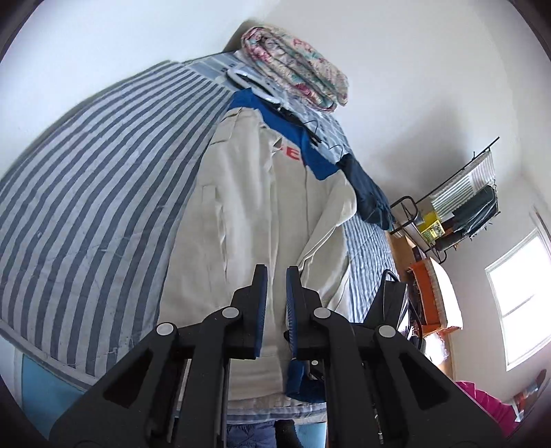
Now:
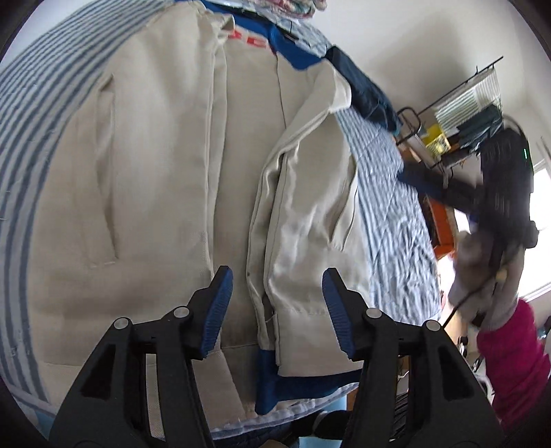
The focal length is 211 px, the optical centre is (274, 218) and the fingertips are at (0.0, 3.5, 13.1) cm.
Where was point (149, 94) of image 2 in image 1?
[238, 209]
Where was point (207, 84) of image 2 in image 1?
[267, 203]
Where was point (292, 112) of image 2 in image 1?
[313, 223]
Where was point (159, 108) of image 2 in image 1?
[243, 221]
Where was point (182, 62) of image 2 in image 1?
[253, 182]
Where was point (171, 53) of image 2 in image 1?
[246, 173]
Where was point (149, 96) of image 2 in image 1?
[238, 210]
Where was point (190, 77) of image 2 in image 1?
[258, 196]
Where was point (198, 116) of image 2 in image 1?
[264, 229]
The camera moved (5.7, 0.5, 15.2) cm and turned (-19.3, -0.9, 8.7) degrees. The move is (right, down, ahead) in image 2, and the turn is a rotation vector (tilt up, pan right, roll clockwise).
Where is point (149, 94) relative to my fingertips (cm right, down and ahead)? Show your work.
In image 1: (238, 209)
Lens distortion: too large to triangulate
Depth by eye ≈ 14.8 cm
Right of the camera ≈ -11.8 cm
Down from the camera ≈ -11.7 cm
From the fingertips = (right, down, depth) - fingertips = (-11.8, -11.7, 14.8) - (0.0, 3.5, 13.1) = (-11.8, -15.2, 1.7) cm
Between the fingers? no
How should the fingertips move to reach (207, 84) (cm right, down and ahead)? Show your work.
In image 1: (267, 203)
Lens distortion: too large to triangulate
Depth by eye ≈ 20.3 cm
Right of the camera ≈ -8.0 cm
Down from the camera ≈ -15.8 cm
From the fingertips = (right, down, depth) - fingertips = (-8.0, -15.8, 20.3) - (0.0, 3.5, 13.1) = (-8.0, -19.3, 7.2) cm
Between the fingers? no
